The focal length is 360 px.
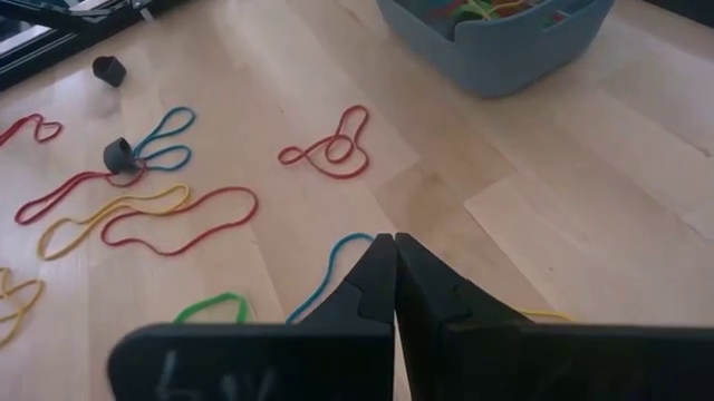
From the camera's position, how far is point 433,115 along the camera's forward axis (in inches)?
11.60

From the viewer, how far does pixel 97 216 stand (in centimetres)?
32.9

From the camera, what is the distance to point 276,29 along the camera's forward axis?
1.409 feet

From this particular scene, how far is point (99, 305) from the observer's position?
0.894 feet

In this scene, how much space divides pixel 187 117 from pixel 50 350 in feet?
0.77

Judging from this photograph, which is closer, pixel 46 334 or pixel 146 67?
pixel 46 334

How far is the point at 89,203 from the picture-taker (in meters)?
0.34

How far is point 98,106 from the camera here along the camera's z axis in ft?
1.43

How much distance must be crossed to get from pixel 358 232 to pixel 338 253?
20 millimetres

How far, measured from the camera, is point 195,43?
1.505 ft

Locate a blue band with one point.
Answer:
(329, 273)

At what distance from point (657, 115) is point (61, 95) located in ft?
2.11

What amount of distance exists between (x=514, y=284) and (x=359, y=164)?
141 millimetres

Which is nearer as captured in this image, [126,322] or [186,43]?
[126,322]

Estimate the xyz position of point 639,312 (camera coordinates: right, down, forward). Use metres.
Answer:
(0.146, 0.058, 0.184)

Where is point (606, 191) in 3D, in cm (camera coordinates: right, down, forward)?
(15.6, -0.5, 22.4)

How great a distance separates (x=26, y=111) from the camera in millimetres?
473

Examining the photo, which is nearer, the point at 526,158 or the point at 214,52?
the point at 526,158
